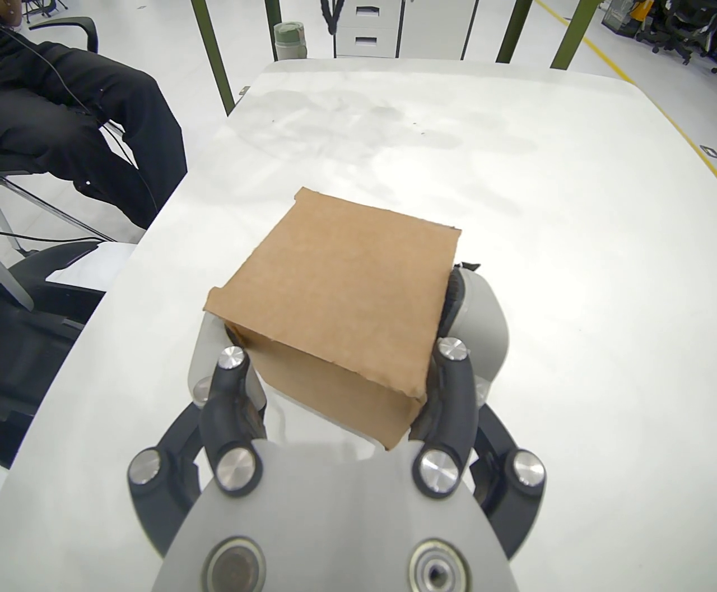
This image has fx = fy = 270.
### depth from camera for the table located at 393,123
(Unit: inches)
12.5 in

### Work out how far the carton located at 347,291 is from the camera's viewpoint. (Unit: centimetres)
10.1 cm

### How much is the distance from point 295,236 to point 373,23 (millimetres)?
1669 mm

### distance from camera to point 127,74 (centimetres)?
67.3 cm

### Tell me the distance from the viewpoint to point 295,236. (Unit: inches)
4.7 in

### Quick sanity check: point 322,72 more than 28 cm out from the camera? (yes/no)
Yes

